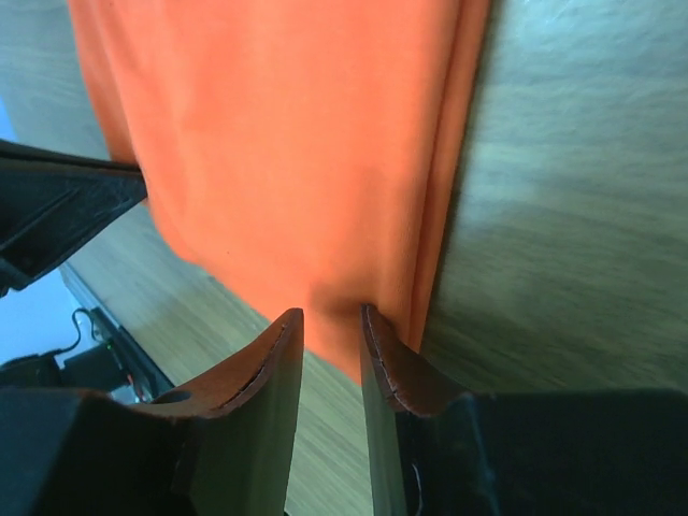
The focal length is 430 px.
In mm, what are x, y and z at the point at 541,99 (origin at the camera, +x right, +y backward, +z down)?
(39, -84, -32)

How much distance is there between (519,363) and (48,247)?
0.241 meters

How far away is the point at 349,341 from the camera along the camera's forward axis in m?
0.156

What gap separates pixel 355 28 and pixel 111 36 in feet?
0.516

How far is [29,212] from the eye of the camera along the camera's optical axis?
0.714 ft

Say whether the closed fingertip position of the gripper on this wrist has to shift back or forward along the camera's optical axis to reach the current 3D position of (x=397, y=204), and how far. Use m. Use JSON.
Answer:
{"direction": "back", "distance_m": 0.034}

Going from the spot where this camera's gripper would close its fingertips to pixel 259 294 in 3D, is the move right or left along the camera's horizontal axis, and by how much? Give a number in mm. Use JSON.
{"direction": "left", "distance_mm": 34}

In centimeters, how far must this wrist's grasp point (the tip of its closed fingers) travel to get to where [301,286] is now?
2.1

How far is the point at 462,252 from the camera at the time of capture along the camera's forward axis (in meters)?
0.110

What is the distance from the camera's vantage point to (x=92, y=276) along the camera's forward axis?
507 mm

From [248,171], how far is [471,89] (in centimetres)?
9.5

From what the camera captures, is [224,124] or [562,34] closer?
[562,34]

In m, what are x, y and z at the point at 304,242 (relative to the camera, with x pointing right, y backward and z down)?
(-0.015, -0.152, -0.007)

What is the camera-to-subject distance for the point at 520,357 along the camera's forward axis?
11.0 cm

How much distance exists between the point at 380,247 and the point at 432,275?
18 millimetres

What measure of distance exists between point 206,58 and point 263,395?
129mm

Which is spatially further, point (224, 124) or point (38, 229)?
point (38, 229)

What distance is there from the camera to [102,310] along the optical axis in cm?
53.8

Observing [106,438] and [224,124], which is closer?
[106,438]

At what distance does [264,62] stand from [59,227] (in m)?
0.167

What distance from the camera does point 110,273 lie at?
437 millimetres

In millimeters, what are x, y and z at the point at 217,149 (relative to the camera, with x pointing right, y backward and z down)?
(-52, -173, -45)

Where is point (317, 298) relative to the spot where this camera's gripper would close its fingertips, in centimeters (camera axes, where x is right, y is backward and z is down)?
(-0.5, -1.0, -0.5)

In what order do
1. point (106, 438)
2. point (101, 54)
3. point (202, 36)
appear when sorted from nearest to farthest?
point (106, 438), point (202, 36), point (101, 54)

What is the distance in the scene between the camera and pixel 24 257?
0.225 metres

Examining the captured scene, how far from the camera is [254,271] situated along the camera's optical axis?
18.7 centimetres

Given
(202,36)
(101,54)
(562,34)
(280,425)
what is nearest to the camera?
(562,34)
